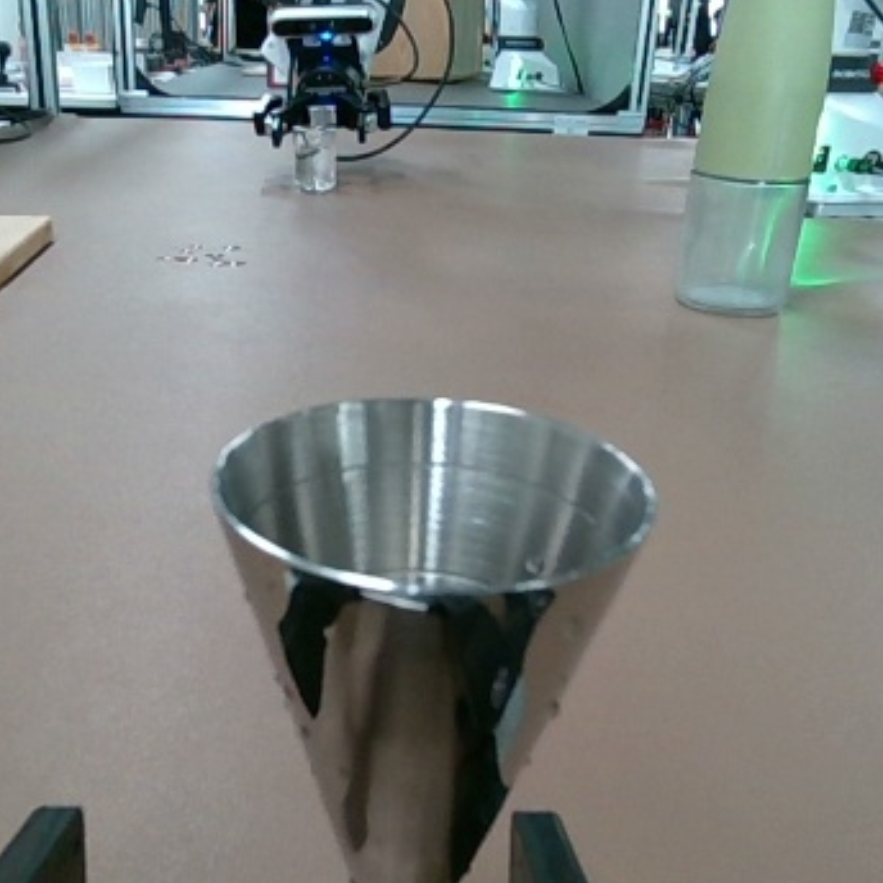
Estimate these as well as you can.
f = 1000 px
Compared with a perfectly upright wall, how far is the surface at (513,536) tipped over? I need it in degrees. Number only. 23
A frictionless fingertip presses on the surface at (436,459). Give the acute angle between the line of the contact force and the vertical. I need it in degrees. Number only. 74
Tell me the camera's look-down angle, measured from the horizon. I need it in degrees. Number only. 22
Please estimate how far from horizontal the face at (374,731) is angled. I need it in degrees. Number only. 73
